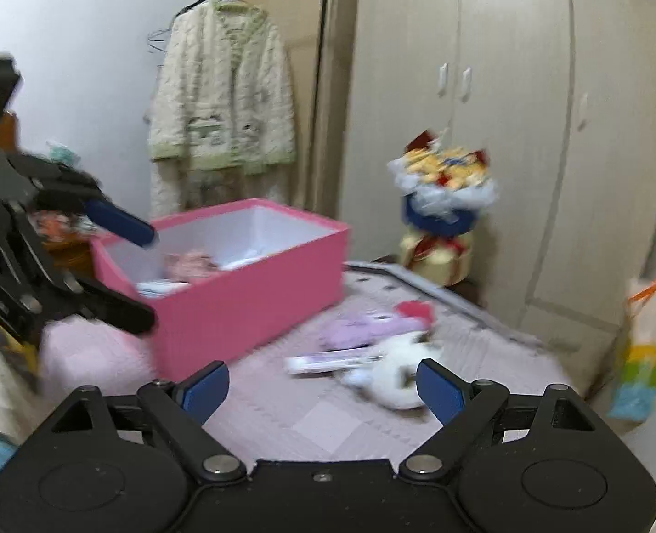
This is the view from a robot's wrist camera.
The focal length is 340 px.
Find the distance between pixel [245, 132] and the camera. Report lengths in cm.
~116.3 cm.
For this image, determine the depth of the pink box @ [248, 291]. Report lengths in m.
~0.344 m.
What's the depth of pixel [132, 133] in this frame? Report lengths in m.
~1.370 m.
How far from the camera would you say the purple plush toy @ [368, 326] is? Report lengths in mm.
~391 mm.
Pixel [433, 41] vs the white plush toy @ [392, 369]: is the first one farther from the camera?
Yes.
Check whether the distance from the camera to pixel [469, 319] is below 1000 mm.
Yes.
